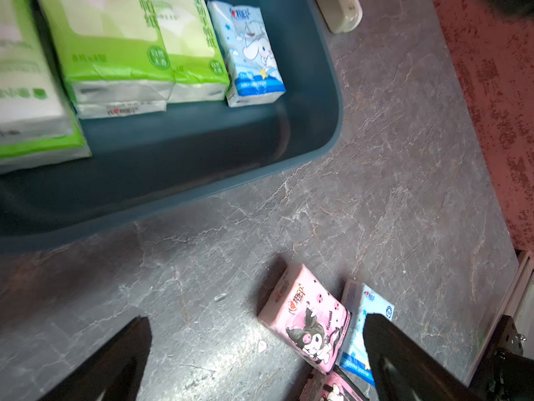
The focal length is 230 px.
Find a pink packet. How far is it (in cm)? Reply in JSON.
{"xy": [305, 316], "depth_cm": 18.2}
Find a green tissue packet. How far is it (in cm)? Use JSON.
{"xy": [105, 34], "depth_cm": 11.1}
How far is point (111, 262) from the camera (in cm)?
15.0
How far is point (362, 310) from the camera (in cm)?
21.3
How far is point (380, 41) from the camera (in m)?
0.35
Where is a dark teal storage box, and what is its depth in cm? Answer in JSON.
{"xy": [170, 157], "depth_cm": 17.3}
